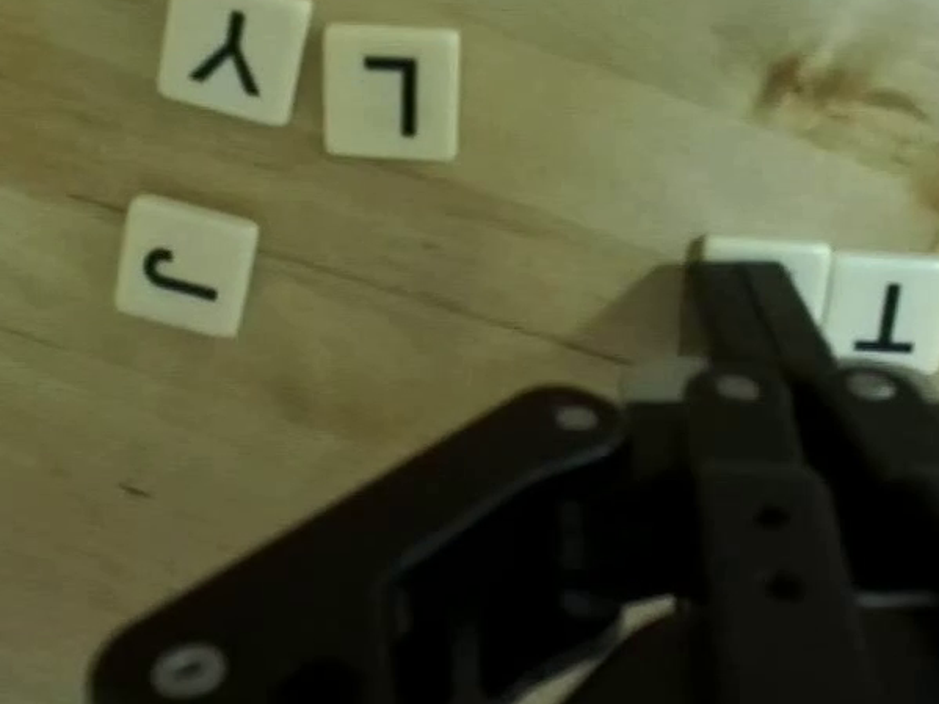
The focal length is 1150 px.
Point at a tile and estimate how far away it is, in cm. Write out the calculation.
Location: (392, 66)
Edges: (325, 90), (460, 94)
Size in pixels = √((460 − 325)² + (94 − 90)²) = 135 px
True size ≈ 1.9 cm
Depth = focal length × true size / size in pixels = 1150 × 1.9 / 135 = 16.2 cm
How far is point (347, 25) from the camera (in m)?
0.16
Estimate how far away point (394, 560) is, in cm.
9.7
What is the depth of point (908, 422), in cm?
12.1
